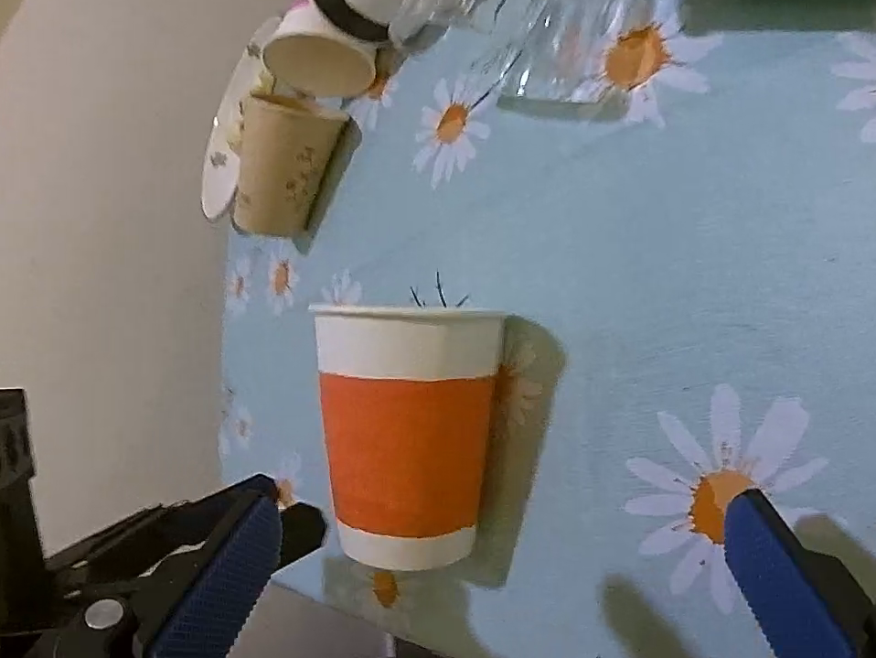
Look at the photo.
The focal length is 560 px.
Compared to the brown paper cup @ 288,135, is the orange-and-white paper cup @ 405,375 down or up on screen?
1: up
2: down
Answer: 2
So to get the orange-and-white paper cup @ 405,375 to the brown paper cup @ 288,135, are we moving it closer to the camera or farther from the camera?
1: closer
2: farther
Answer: 2
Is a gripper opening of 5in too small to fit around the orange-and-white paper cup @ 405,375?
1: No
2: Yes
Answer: 1
